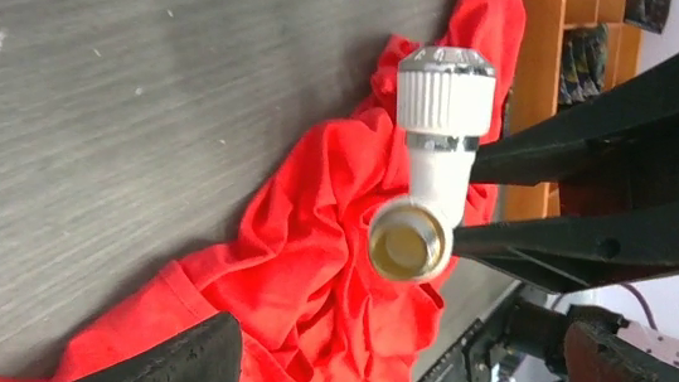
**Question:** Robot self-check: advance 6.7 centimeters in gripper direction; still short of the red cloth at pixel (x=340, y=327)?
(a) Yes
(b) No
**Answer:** a

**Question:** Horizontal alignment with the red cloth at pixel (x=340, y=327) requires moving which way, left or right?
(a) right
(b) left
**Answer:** b

